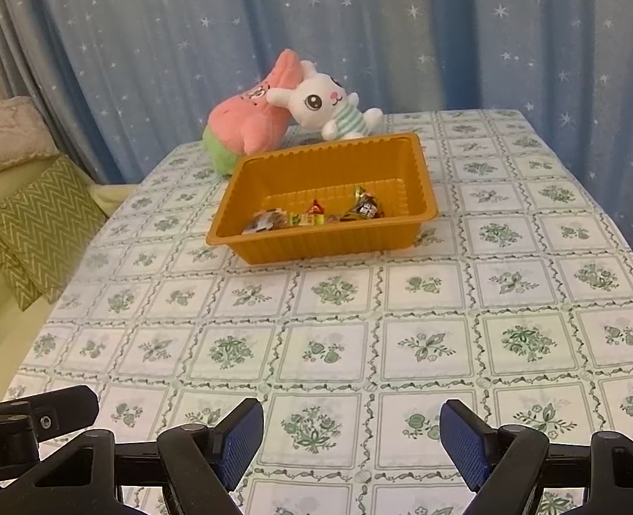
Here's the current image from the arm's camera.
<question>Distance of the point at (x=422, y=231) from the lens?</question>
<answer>0.540 meters</answer>
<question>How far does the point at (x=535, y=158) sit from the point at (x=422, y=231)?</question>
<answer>0.278 meters</answer>
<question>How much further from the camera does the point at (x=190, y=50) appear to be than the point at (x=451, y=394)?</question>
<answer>0.709 meters</answer>
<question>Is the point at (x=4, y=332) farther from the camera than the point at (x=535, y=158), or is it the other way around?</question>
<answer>the point at (x=4, y=332)</answer>
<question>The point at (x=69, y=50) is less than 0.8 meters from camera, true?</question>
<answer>no</answer>
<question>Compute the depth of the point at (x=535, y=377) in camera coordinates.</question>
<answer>0.340 meters</answer>
